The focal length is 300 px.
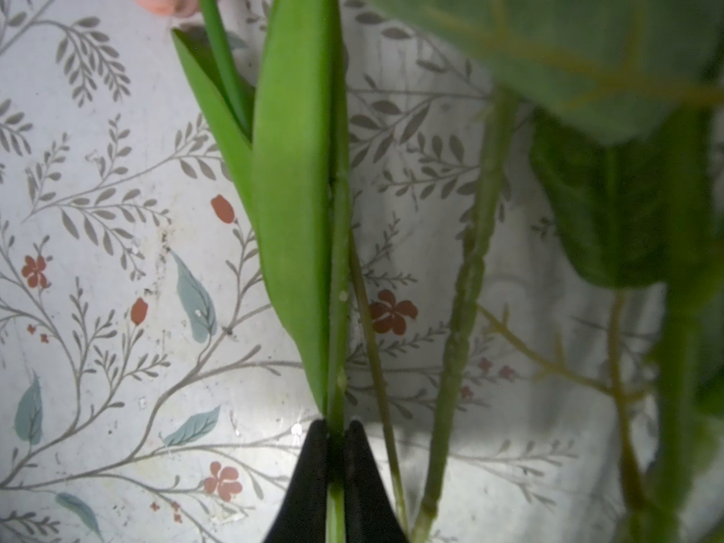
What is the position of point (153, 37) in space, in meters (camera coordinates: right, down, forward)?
(-0.068, -0.071, 0.091)

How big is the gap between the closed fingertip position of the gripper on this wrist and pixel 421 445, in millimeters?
30

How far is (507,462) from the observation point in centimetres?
10.1

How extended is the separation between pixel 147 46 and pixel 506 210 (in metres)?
0.122

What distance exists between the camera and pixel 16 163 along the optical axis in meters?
0.103

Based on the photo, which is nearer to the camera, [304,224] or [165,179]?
[304,224]

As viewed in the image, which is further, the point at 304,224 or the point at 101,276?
the point at 101,276

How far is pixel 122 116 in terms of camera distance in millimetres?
96

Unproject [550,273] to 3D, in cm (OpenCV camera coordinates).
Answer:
(5.3, 0.0, 9.1)

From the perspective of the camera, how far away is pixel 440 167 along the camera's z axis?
0.294ft

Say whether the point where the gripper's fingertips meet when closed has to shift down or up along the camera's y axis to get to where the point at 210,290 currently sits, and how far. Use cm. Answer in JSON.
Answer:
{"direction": "up", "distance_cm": 4.2}

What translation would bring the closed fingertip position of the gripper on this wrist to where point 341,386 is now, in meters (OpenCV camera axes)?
(0.002, -0.015, 0.001)

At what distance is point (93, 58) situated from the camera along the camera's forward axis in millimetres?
94

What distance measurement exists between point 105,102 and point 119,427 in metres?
0.115

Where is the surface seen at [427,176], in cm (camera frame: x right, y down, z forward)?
(1.9, -2.6, 9.0)

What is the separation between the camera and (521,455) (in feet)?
0.330

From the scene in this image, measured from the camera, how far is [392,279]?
96mm

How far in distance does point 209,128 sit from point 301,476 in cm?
9.2

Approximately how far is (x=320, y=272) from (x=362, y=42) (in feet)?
0.208

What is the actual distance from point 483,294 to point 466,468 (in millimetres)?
54

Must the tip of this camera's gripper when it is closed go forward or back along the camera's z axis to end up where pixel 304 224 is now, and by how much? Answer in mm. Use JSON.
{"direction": "back", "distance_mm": 22}

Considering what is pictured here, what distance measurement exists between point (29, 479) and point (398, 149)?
202 mm

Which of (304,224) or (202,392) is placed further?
(202,392)

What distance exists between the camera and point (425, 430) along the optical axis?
102 mm

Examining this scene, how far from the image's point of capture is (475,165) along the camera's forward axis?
0.291 ft
